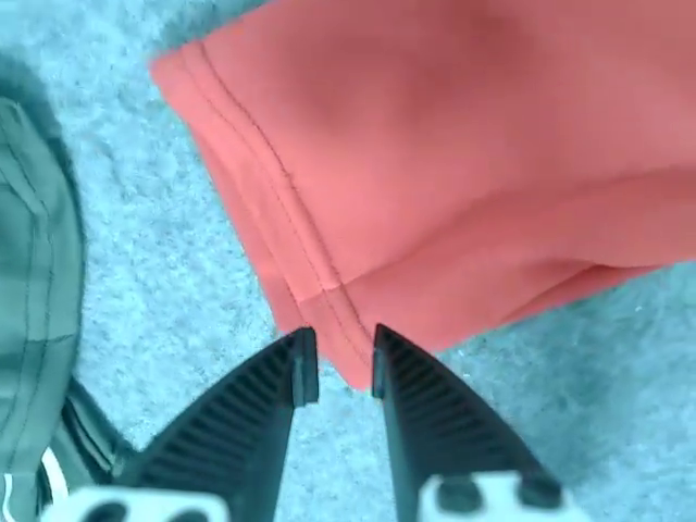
Out of pixel column 260, row 317 and the red shirt at pixel column 457, row 163, which is closer in?
Answer: the red shirt at pixel column 457, row 163
What's the distance to pixel column 680, row 24 from the camera position, in cm?
Answer: 14.8cm
distance from camera to pixel column 356, row 280, in cm?
Answer: 18.2cm
What's the distance from my viewpoint to pixel column 173, row 474, in cm?
Answer: 8.1cm
depth of pixel column 575, row 221
Measure in cm.
Answer: 16.7cm
From pixel column 173, row 474, how far is the red shirt at pixel column 457, row 163, in cm?
Answer: 12.7cm
